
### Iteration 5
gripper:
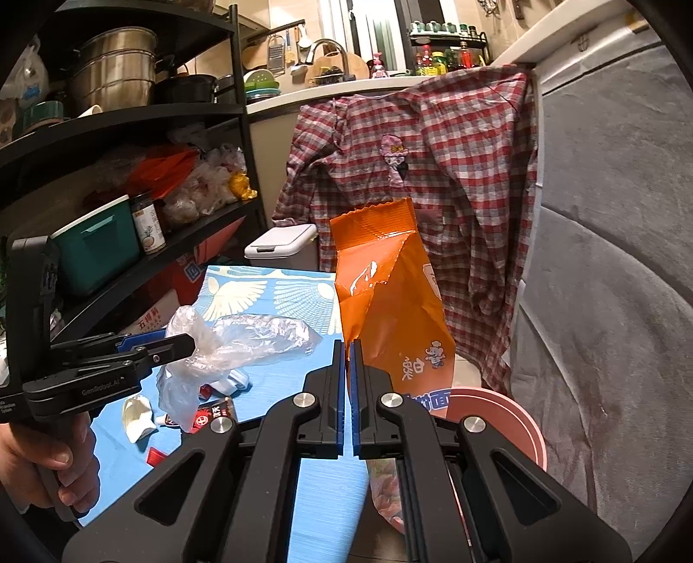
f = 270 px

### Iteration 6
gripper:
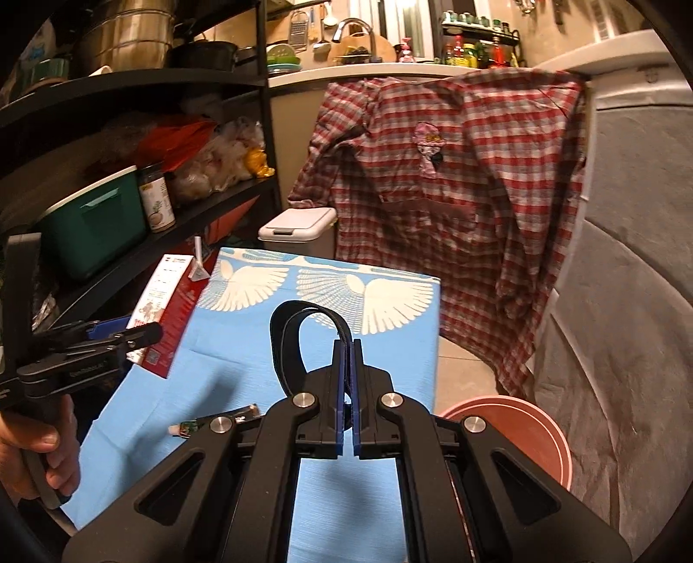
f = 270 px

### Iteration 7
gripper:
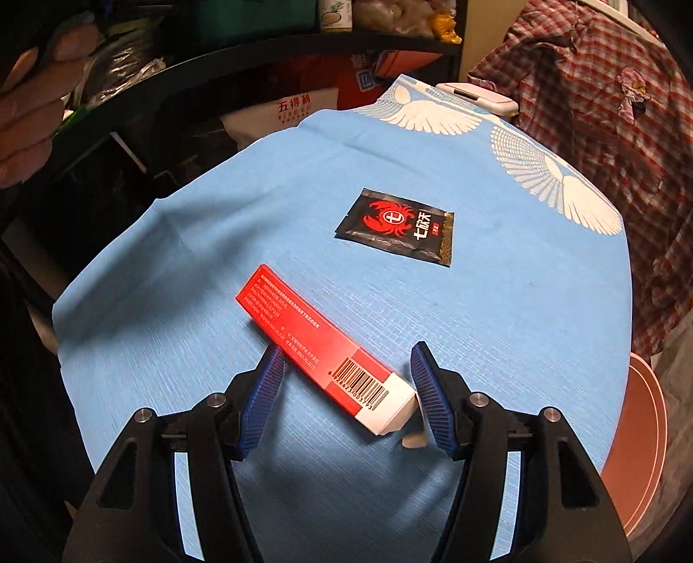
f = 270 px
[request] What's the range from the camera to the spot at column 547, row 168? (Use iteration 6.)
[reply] About 34.1 cm
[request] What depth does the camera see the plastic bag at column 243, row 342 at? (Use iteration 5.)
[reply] About 19.7 cm
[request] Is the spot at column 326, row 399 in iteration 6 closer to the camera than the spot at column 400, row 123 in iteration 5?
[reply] Yes
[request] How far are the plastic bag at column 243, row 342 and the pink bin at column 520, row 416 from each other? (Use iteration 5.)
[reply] About 38.8 cm
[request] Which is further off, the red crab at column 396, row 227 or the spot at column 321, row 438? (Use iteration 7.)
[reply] The red crab at column 396, row 227
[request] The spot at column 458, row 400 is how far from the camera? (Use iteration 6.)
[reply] About 63.2 cm
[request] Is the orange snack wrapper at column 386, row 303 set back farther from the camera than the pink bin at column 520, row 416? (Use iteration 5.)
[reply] No
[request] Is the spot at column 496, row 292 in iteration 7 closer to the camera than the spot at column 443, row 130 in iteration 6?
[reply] Yes
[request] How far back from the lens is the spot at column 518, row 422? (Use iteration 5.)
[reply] About 30.0 cm
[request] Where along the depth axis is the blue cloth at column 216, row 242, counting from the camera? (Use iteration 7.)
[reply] About 20.0 cm
